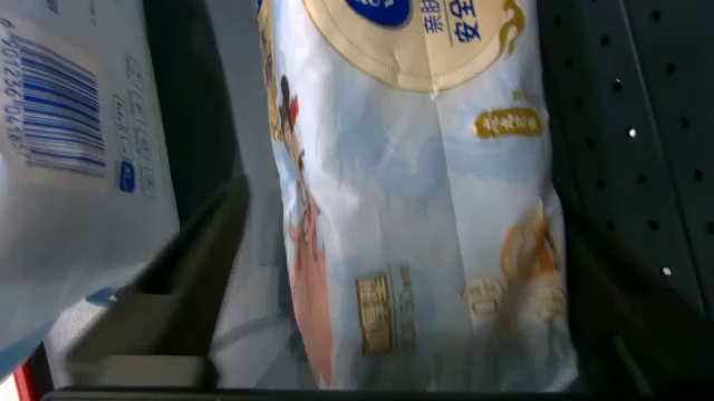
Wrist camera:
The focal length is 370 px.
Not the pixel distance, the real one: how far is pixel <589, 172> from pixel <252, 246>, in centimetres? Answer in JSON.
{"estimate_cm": 18.9}
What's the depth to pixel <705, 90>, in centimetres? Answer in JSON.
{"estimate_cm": 17.1}
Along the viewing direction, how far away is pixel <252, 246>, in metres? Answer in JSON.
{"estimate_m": 0.179}
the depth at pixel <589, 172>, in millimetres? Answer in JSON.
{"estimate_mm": 209}
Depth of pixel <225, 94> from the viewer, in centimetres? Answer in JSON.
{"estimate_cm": 18.4}
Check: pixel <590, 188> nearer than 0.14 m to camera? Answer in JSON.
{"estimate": false}
